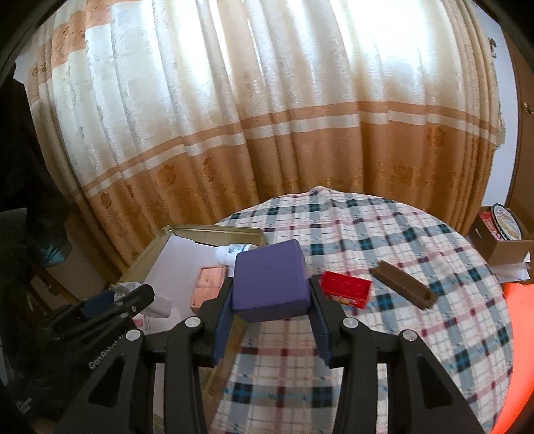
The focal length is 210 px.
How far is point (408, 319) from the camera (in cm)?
18.4
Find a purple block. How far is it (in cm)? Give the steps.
Pixel: (271, 286)
Edge pixels: (233, 288), (307, 275)
Size in the image = √((307 - 233)² + (288 - 275)²) = 75 px
Actual size ≈ 3.8 cm
Distance = focal length · actual size / size in the image = 210 · 3.8 / 75 = 10.6 cm
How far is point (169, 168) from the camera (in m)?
0.641
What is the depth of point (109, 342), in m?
0.076
